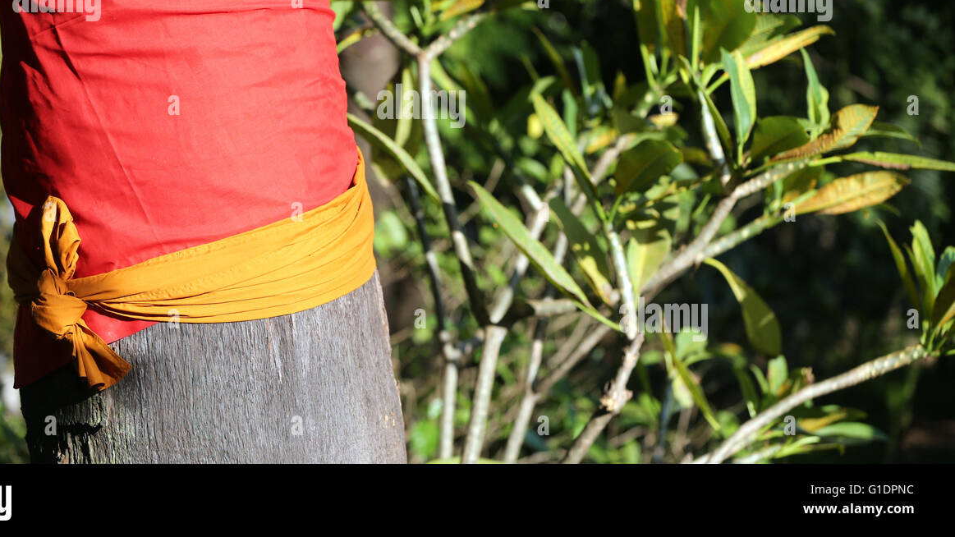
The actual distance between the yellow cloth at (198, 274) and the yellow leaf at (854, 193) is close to 70 centimetres.
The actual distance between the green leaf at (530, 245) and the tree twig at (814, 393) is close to 35 centimetres.
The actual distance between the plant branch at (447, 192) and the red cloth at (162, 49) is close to 47 centimetres.
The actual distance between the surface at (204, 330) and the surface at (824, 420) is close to 74 centimetres.
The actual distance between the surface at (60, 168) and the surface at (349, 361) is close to 28 centimetres.
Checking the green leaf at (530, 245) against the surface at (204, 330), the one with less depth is the surface at (204, 330).
